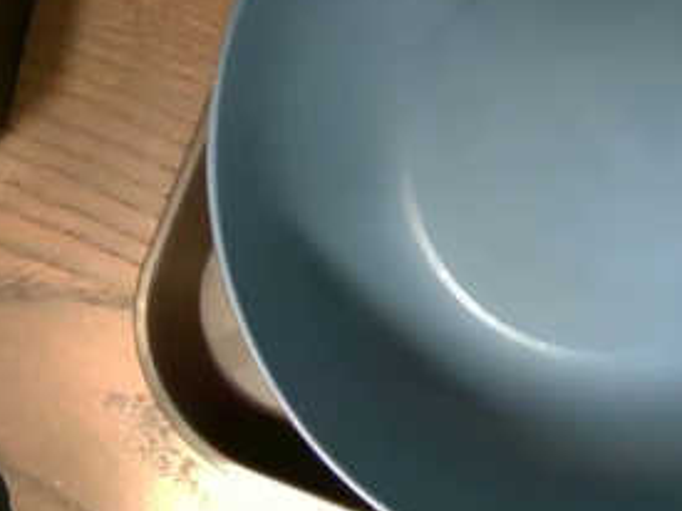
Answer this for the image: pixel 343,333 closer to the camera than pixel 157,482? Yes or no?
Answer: yes
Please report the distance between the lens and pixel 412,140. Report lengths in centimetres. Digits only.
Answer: 21.5
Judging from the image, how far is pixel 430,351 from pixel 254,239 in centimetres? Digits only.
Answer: 6.4
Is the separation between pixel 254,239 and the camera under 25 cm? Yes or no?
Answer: yes
